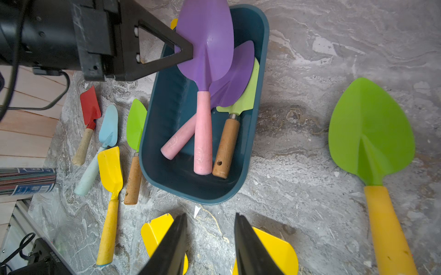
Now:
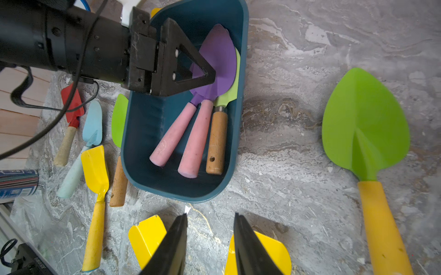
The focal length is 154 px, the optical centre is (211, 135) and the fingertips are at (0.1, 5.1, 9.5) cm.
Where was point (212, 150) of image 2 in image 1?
[220, 154]
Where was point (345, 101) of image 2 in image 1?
[351, 108]
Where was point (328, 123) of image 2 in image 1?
[334, 129]
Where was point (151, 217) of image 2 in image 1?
[163, 216]
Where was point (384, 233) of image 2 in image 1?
[390, 236]
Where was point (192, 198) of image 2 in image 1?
[204, 200]
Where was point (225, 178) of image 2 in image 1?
[238, 183]
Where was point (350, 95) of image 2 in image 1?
[356, 103]
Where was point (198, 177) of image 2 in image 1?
[208, 178]
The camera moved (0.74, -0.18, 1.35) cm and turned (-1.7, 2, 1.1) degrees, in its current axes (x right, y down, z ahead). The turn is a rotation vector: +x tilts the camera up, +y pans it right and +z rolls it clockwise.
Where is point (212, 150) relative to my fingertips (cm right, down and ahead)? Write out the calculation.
Same point in image 1: (220, 154)
Lens distortion: small
With the camera's turn undone = (220, 154) rotated by (1.7, -2, -1.1) degrees = (215, 149)
Parallax in x = 215 - 212 = 3 px, too small to triangulate
Depth by eye ≈ 20.1 cm
Right of the camera ≈ 0.1 cm
Down from the camera ≈ 1.8 cm
From the fingertips = (right, down, depth) - fingertips = (0.1, 1.8, 20.1) - (0.1, 5.1, 9.5) = (0.0, -3.3, 10.6) cm
Between the fingers? no
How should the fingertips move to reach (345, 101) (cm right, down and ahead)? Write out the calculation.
Same point in image 1: (351, 108)
Lens distortion: small
With the camera's turn undone = (351, 108) rotated by (1.7, -2, -1.1) degrees = (342, 102)
Parallax in x = 342 - 345 = -3 px, too small to triangulate
Depth by eye ≈ 17.4 cm
Right of the camera ≈ 15.2 cm
Down from the camera ≈ -3.6 cm
From the fingertips = (right, down, depth) - fingertips = (15.2, -3.6, 17.4) - (0.1, 5.1, 9.5) = (15.1, -8.7, 7.9) cm
Between the fingers? no
